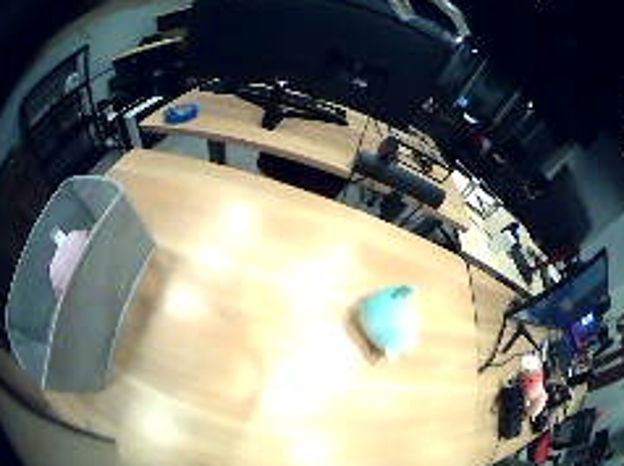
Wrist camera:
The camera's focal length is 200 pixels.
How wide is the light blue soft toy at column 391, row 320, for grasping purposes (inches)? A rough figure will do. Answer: 4
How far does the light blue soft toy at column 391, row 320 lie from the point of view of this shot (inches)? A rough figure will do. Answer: 12
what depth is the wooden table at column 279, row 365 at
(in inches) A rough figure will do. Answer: 12
